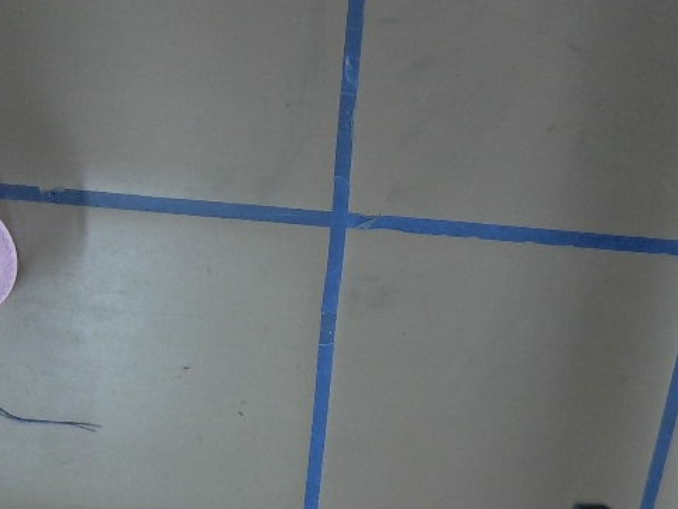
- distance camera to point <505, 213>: 16.4 inches
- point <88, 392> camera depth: 17.3 inches
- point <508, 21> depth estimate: 15.4 inches
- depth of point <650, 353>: 17.2 inches
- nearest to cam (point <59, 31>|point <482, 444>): Point <59, 31>
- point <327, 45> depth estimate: 15.5 inches
